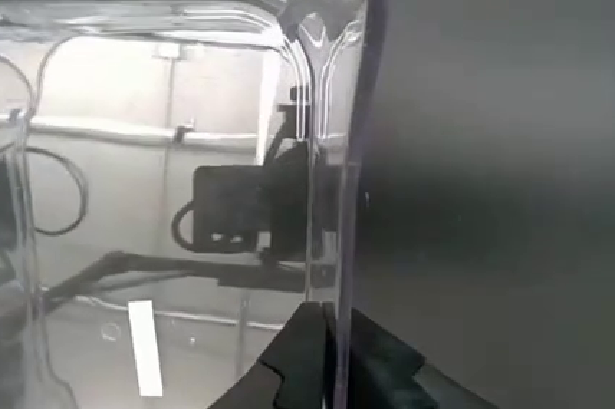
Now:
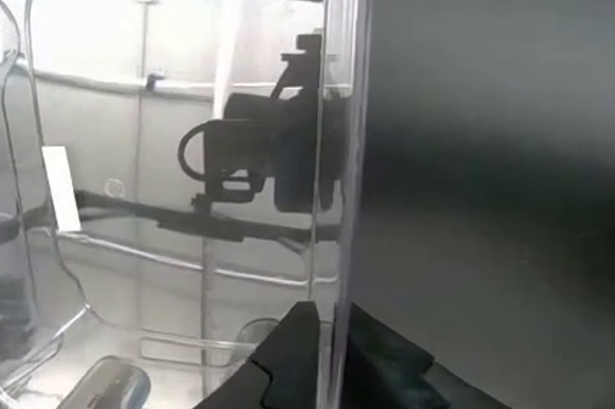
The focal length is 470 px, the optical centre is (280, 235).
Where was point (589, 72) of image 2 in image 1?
out of view
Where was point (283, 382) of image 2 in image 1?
on the gripper
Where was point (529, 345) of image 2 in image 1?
out of view
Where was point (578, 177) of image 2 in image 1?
out of view
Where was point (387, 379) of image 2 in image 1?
on the gripper
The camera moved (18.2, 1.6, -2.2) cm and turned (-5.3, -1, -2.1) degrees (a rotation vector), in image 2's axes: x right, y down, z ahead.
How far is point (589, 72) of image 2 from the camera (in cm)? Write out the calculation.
Match in image 1: out of view, so can't triangulate
Depth ≈ 14.9 cm
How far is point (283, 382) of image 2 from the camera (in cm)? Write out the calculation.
Match in image 1: it moves with the camera, so can't triangulate
Depth ≈ 6.7 cm
